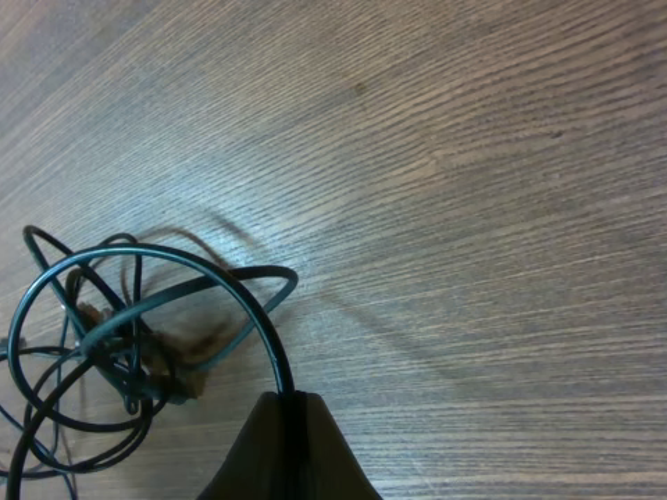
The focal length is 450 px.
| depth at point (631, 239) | 16.2 cm |
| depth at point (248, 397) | 23.4 cm |
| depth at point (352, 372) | 20.8 cm |
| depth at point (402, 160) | 19.3 cm |
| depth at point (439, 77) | 18.4 cm |
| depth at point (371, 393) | 20.5 cm |
